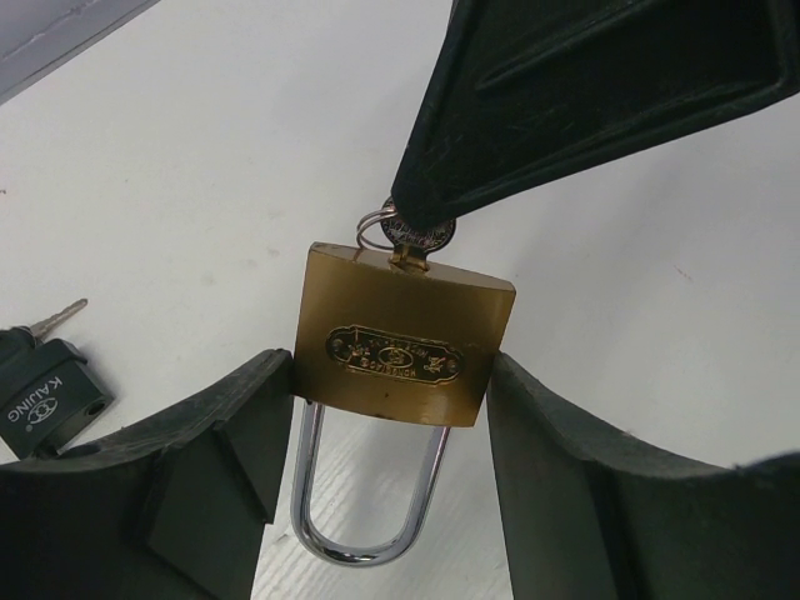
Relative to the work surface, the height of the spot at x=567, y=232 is 0 centimeters.
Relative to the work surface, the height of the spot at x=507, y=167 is 21 centimeters.
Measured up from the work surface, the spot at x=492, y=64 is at 23 centimeters.
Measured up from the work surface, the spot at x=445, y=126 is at 22 centimeters.
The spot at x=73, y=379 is 2 centimeters above the work surface.
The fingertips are 16 centimeters off the work surface.
